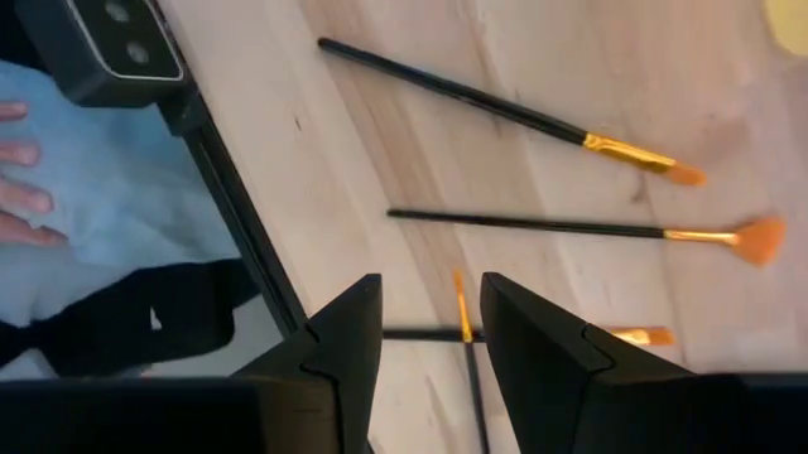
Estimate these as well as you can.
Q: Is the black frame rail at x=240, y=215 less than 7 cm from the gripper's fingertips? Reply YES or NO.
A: NO
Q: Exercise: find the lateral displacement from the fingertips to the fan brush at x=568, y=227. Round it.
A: Right 7 cm
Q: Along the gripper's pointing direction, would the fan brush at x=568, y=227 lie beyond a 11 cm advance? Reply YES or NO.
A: NO
